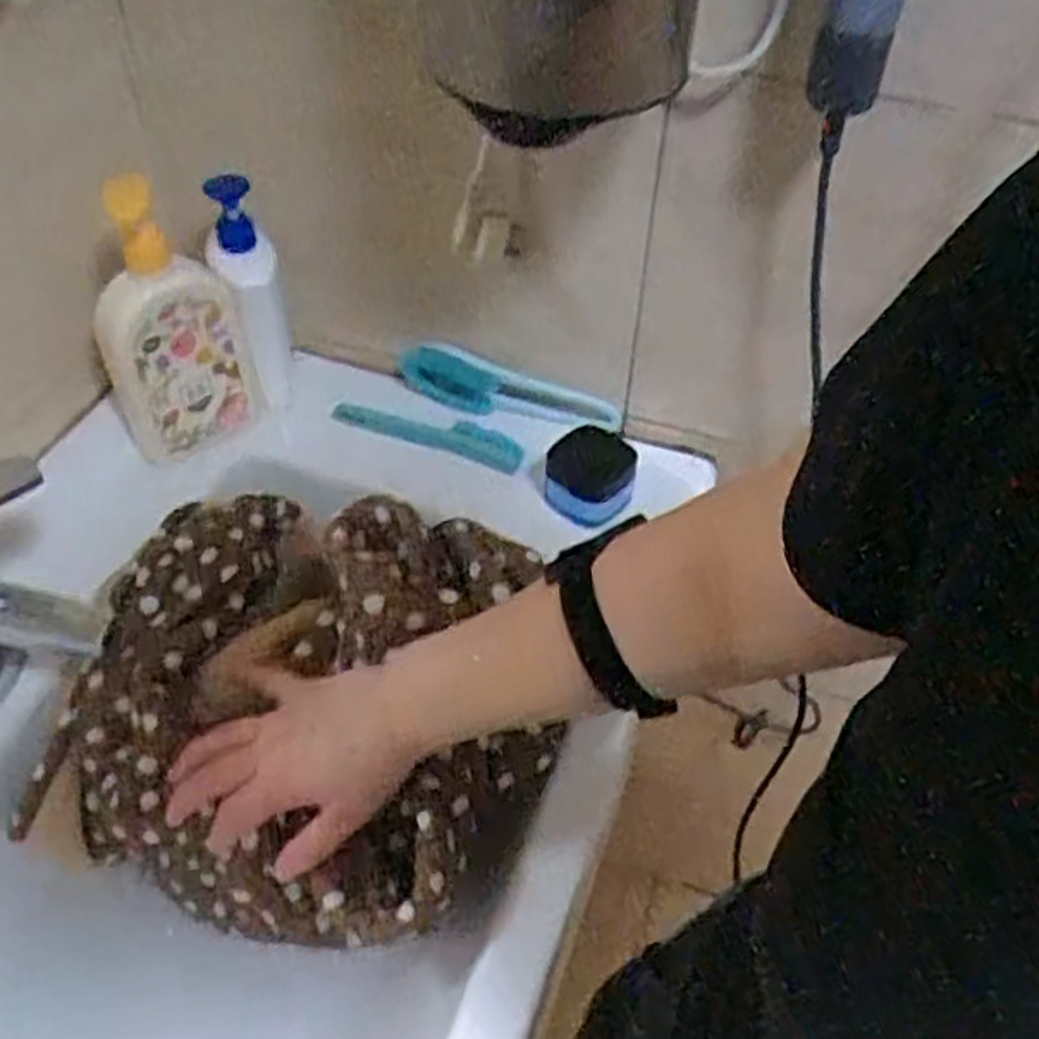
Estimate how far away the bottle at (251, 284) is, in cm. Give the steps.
Edge pixels: (204, 180), (287, 401)
Real size across the view ≈ 19.2 cm
Size in pixels = sqrt((287 - 204)^2 + (401 - 180)^2) = 236 px
Focal length ≈ 980 px
Distance = focal length * real size / size in pixels = 980 * 19.2 / 236 = 79.7 cm
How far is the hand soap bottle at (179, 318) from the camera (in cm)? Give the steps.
Edge pixels: (118, 177), (206, 443)
Real size across the view ≈ 22.0 cm
Size in pixels = sqrt((206 - 118)^2 + (443 - 177)^2) = 280 px
Distance = focal length * real size / size in pixels = 980 * 22.0 / 280 = 77.0 cm
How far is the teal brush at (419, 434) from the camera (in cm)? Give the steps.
Edge pixels: (336, 405), (521, 463)
Real size across the view ≈ 16.3 cm
Size in pixels = sqrt((521 - 336)^2 + (463 - 405)^2) = 194 px
Distance = focal length * real size / size in pixels = 980 * 16.3 / 194 = 82.3 cm
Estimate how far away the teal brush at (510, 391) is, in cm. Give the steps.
Edge pixels: (403, 353), (617, 430)
Real size across the view ≈ 19.6 cm
Size in pixels = sqrt((617 - 403)^2 + (430 - 353)^2) = 227 px
Distance = focal length * real size / size in pixels = 980 * 19.6 / 227 = 84.6 cm
